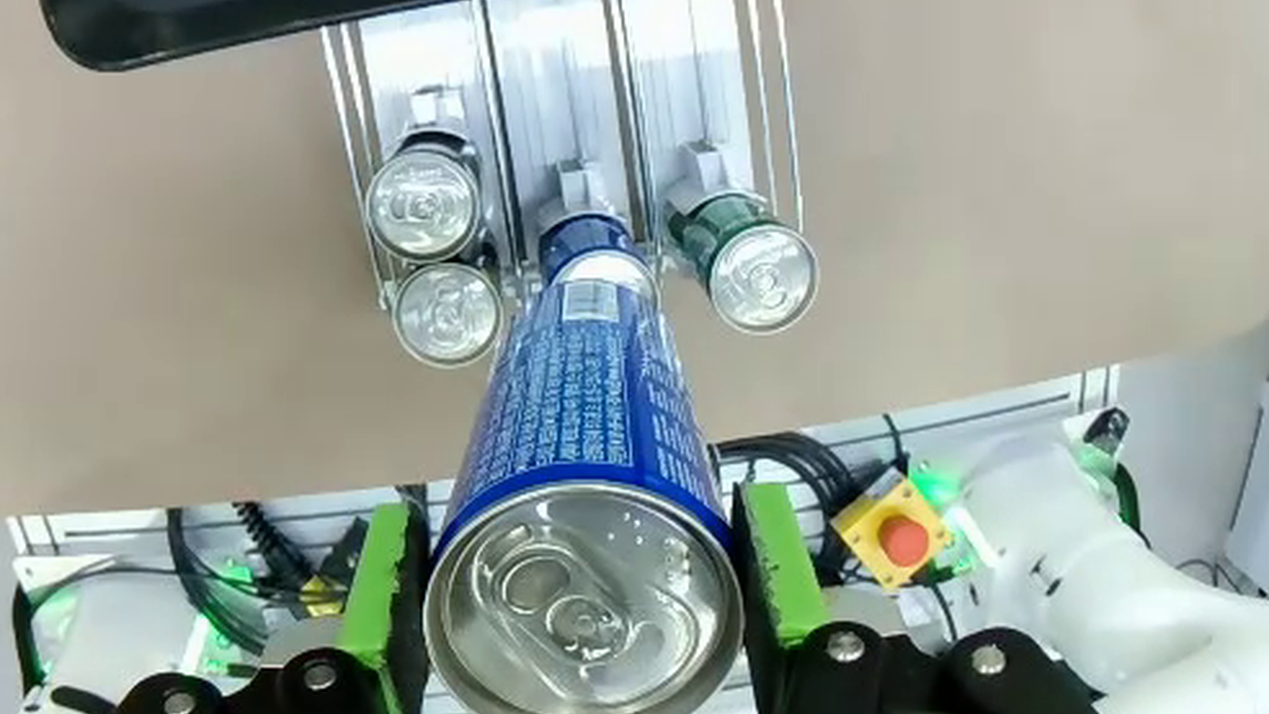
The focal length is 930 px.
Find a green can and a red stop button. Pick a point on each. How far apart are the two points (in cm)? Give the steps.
Green can: at (754, 264), depth ≈ 41.3 cm
Red stop button: at (904, 537), depth ≈ 68.3 cm
Offset in the image plane ≈ 29.2 cm
Depth offset = 68.3 - 41.3 = 27.0 cm
Distance = √(offset in the image plane² + depth offset²) = √(29.2² + 27.0²) = 39.8 cm
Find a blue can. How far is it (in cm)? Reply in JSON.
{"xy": [581, 601], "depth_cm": 13.2}
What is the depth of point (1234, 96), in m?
0.53
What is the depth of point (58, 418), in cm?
58.9
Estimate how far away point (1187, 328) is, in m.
0.58
